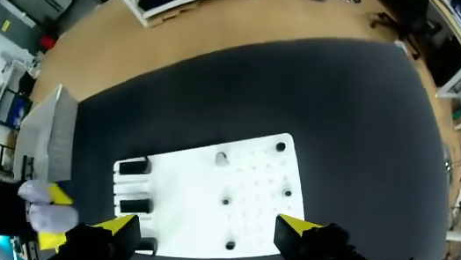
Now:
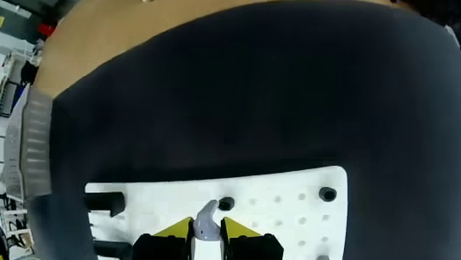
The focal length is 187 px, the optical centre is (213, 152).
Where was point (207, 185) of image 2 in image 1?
[209, 148]
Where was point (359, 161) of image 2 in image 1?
[302, 131]
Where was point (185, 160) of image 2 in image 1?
[195, 136]
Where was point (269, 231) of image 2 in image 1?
[248, 173]
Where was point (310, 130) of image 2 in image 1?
[269, 115]
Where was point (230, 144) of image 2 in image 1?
[223, 125]
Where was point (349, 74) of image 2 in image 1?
[295, 83]
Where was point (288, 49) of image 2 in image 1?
[257, 72]
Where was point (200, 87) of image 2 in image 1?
[205, 94]
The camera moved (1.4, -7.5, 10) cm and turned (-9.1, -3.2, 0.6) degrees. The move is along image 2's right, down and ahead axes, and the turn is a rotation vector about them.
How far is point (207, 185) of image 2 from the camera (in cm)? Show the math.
Same point in image 1: (209, 148)
Lens distortion: small
Corrected for the turn = (209, 148) rotated by (9.1, 3.2, -0.6) degrees = (219, 118)
Disparity in y = 118 - 185 = -67 px
Pixels from centre = 118 - 152 = -34 px
Depth = (focal length × move down - pixels from centre × move ahead) / disparity = (187 × (-7.5) - (-34) × 10) / (-67) = (-1402.5 - (-340)) / (-67) = -1062.5 / (-67) = 15.9 cm
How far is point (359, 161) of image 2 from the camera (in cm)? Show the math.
Same point in image 1: (302, 131)
Lens distortion: too large to triangulate
Estimated depth ≈ 12.0 cm
